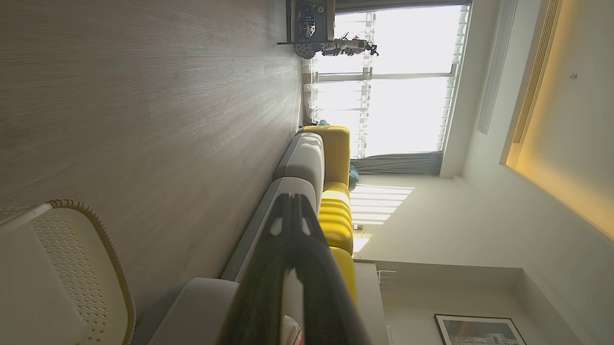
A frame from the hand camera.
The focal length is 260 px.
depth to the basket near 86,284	40 cm.
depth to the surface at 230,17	121 cm.
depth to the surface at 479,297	260 cm.
